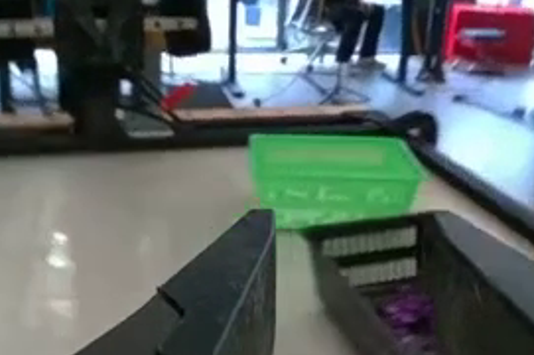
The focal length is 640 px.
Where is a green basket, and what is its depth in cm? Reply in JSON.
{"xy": [332, 180], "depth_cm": 54.2}
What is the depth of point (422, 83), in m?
4.68
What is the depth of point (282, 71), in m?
4.41
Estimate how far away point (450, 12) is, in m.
4.78
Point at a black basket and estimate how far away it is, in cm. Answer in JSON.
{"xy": [367, 251], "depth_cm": 46.1}
